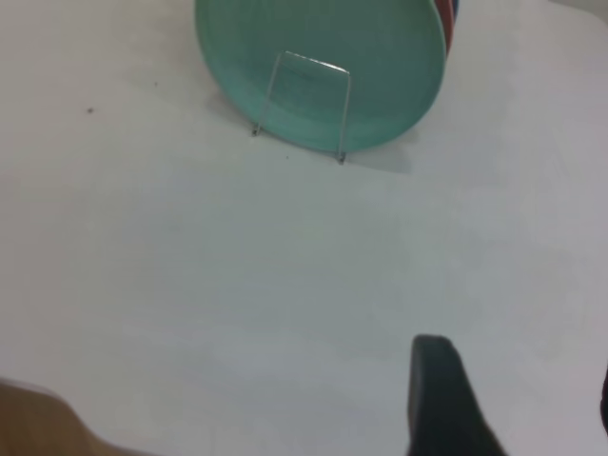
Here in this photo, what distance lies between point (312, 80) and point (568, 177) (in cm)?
26.8

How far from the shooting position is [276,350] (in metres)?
0.439

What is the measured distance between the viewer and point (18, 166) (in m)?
0.487

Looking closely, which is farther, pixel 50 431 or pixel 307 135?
pixel 307 135

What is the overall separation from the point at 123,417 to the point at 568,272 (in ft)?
1.272

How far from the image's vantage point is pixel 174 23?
602 mm

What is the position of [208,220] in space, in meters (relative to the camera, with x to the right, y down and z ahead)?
(-0.080, -0.006, 0.489)

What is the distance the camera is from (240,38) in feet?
1.723

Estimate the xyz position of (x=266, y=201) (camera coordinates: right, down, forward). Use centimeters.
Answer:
(-3.3, -2.3, 50.8)

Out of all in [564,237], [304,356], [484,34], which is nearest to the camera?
[304,356]

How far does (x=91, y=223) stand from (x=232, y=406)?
0.188 meters

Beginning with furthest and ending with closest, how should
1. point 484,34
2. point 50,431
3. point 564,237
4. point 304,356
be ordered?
point 484,34, point 564,237, point 304,356, point 50,431

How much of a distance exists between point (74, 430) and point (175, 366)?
7.7cm

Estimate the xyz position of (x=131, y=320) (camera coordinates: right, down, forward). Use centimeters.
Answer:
(-12.9, 6.9, 43.4)

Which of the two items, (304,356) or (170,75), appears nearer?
(304,356)

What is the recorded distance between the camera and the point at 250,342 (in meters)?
0.440

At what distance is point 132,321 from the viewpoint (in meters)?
0.434

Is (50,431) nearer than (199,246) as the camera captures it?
Yes

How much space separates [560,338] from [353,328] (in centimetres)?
17.4

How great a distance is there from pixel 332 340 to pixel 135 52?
0.343m

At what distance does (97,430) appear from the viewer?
0.391 meters

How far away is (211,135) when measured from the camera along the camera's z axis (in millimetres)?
535

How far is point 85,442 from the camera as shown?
38.8cm
